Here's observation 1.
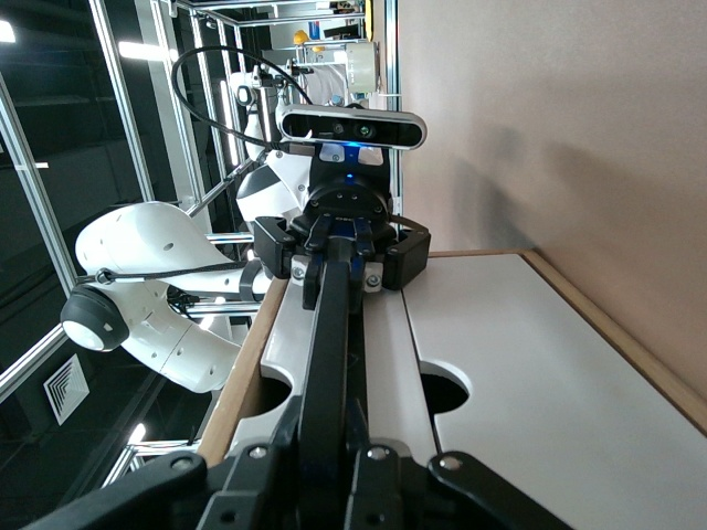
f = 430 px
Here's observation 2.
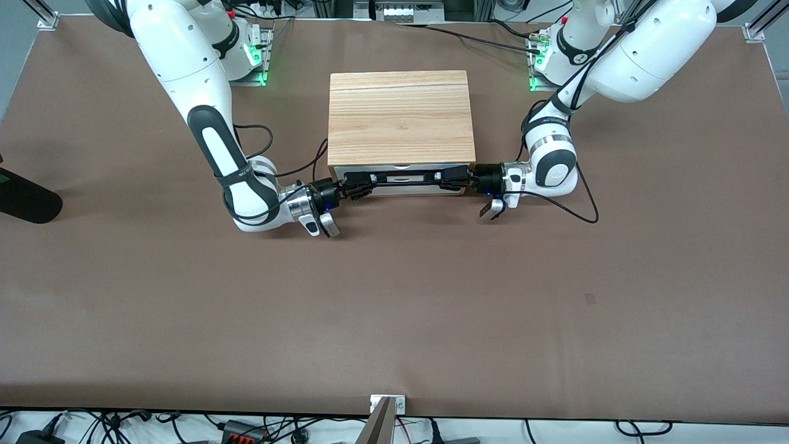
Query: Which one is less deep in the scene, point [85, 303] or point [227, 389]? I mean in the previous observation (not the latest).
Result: Point [227, 389].
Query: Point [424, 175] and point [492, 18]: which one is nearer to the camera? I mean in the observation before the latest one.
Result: Point [492, 18].
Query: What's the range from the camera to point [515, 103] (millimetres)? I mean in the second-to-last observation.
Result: About 363 mm.
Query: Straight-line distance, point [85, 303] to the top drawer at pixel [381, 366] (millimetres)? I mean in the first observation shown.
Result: About 480 mm.
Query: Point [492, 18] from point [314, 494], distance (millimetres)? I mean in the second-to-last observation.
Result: About 444 mm.
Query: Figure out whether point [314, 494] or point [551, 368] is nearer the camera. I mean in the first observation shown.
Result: Point [314, 494].
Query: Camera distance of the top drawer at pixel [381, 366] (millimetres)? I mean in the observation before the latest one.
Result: About 203 mm.
